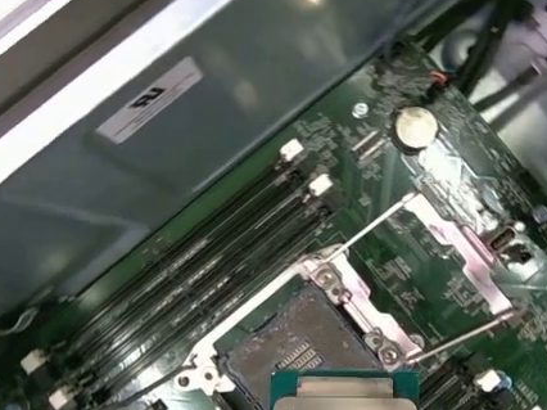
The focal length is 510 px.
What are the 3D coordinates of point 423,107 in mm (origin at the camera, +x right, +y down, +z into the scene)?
(72, -47, 244)

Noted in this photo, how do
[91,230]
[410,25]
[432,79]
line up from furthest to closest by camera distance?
[410,25] → [432,79] → [91,230]

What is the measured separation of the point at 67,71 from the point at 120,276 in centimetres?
16.2

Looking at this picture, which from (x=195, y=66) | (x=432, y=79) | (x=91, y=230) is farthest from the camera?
(x=432, y=79)

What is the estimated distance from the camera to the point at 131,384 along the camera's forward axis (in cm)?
24.1

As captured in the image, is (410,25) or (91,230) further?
(410,25)

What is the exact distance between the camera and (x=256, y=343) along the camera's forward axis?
0.775 ft

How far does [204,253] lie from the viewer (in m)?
0.24

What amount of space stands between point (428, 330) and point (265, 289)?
0.08m

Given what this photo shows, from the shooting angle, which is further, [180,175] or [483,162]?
[483,162]

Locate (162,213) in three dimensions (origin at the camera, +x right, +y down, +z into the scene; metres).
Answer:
(-0.050, 0.004, 0.237)

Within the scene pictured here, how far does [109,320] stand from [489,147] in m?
0.20

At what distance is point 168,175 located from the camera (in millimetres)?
200

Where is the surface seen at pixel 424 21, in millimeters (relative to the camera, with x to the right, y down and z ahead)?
(78, -94, 261)

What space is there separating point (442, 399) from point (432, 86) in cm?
14.7

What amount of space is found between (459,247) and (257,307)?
101 mm

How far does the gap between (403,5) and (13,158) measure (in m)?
0.18

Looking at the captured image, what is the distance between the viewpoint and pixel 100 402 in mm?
239

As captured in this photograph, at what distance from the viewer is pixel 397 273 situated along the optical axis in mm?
240

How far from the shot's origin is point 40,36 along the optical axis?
3.92 inches

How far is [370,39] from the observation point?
22.8 centimetres

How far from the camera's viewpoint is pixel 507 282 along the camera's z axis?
236 mm

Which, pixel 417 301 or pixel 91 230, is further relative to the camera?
pixel 417 301
